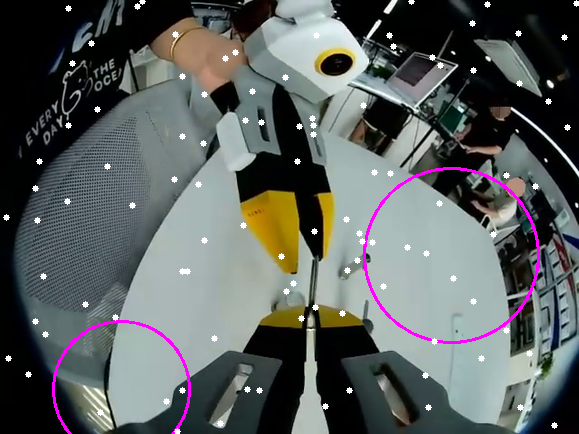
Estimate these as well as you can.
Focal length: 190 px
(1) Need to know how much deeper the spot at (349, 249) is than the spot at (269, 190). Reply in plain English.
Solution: Just about 20.7 cm.
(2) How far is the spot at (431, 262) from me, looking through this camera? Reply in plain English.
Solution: The depth is 34.5 cm.
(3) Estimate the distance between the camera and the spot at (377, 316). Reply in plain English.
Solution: I'd estimate 24.3 cm.
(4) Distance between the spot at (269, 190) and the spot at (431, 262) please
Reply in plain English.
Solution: Around 41.0 cm.
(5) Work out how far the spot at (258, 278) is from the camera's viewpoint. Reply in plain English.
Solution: Looks like 22.7 cm.
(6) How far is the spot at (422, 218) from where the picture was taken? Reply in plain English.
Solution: It's about 42.3 cm away.
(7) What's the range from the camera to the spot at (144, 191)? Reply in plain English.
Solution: Close to 21.4 cm.
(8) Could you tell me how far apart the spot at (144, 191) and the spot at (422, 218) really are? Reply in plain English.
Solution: Close to 59.0 cm.
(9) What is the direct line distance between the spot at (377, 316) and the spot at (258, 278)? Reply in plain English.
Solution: 18.1 cm or so.
